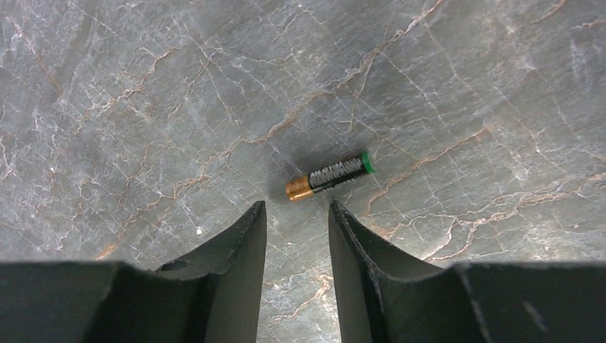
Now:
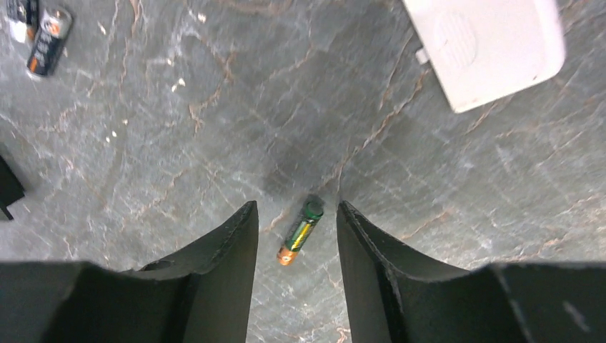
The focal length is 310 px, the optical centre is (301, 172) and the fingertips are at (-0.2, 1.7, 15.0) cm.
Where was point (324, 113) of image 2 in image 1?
out of view
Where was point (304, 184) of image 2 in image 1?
[322, 77]
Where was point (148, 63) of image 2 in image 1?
out of view
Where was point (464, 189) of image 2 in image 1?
[514, 100]
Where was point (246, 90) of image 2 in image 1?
out of view
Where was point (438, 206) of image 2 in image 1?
[478, 121]
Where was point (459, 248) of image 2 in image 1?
[487, 178]
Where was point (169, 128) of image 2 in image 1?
out of view
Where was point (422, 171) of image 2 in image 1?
[471, 70]
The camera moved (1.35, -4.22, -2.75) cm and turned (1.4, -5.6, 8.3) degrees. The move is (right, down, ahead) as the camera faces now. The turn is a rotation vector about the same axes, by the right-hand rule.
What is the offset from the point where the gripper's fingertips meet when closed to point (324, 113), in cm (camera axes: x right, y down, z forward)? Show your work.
Same point in image 1: out of view, so can't triangulate
Estimated depth ≈ 13.1 cm
Right of the camera = (x − centre x) × depth ÷ focal length = (324 − 301) × 13.1 ÷ 310 = 1.0 cm
Down from the camera = (y − centre y) × depth ÷ focal length = (113 − 172) × 13.1 ÷ 310 = -2.5 cm
From the fingertips = (right, down, depth) − fingertips = (1.0, -2.5, 13.1) − (-0.2, 1.7, 15.0) = (1.2, -4.2, -1.9) cm
Between the fingers? no
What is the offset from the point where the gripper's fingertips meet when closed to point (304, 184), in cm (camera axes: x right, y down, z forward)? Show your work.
Same point in image 1: (322, 77)
Lens distortion: small
Without the rotation = (322, 77) rotated by (-1.4, 5.6, -8.3) degrees = (339, 80)
Parallax in y = 80 − 184 = -104 px
Pixels from centre = 80 − 172 = -92 px
Depth = (focal length × move down − pixels from centre × move ahead) ÷ parallax = (310 × (-4.22) − (-92) × (-2.75)) ÷ (-104) = (-1308.2 − 253) ÷ (-104) = -1561.2 ÷ (-104) = 15.0 cm
Right of the camera = (x − centre x) × depth ÷ focal length = (304 − 301) × 15.0 ÷ 310 = 0.1 cm
Down from the camera = (y − centre y) × depth ÷ focal length = (184 − 172) × 15.0 ÷ 310 = 0.6 cm
From the fingertips = (right, down, depth) − fingertips = (0.1, 0.6, 15.0) − (-0.2, 1.7, 15.0) = (0.3, -1.1, 0.0) cm
Between the fingers? maybe
